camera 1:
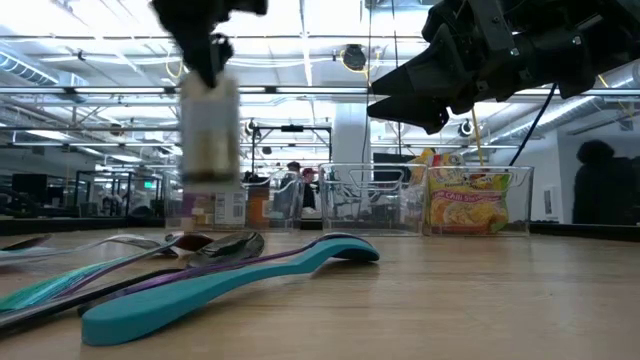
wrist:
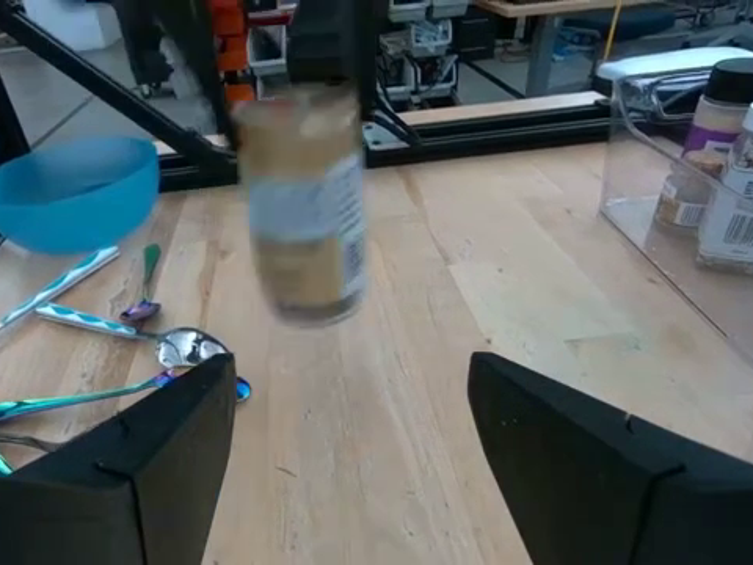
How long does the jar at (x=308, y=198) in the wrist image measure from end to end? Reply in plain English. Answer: Roughly 11.7cm.
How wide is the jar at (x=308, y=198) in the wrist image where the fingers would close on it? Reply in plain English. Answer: Just about 5.6cm.
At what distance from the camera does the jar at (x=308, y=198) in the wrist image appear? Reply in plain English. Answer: The depth is 23.0cm.
